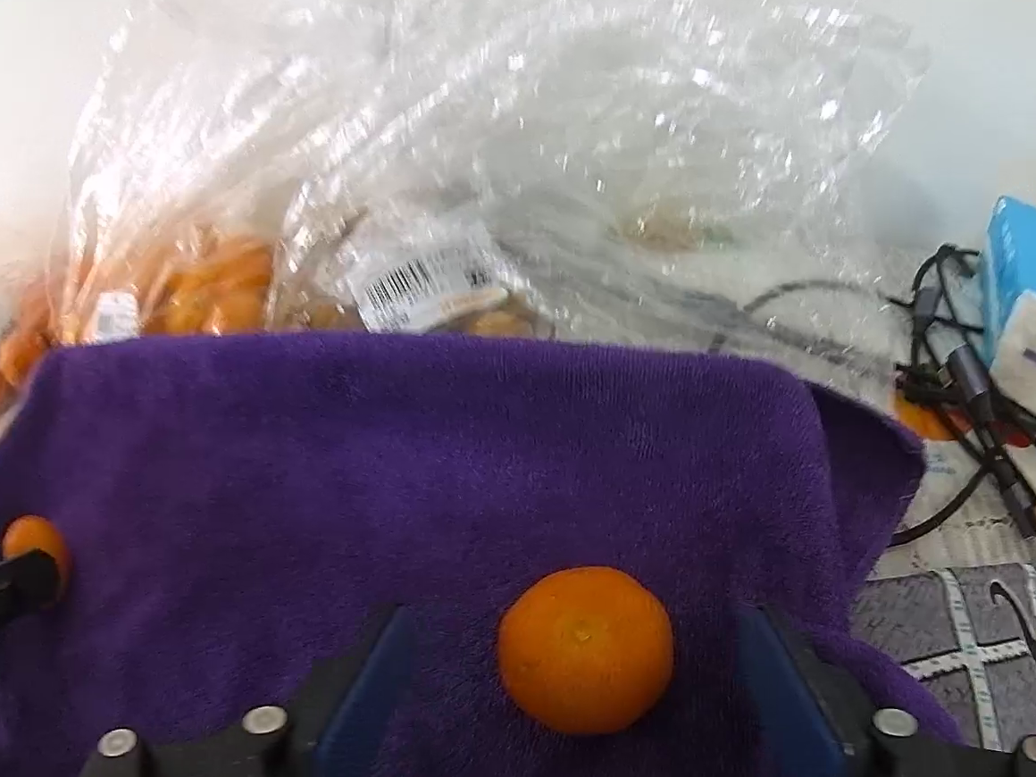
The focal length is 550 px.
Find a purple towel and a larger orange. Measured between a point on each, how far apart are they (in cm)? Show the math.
Purple towel: at (238, 493), depth ≈ 16.5 cm
Larger orange: at (586, 642), depth ≈ 11.1 cm
Offset across the image ≈ 12.3 cm
Depth offset = 16.5 - 11.1 = 5.4 cm
Total distance = √(offset across the image² + depth offset²) = √(12.3² + 5.4²) = 13.4 cm
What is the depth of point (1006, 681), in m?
0.12
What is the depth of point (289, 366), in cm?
16.6
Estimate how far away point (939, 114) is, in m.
0.22
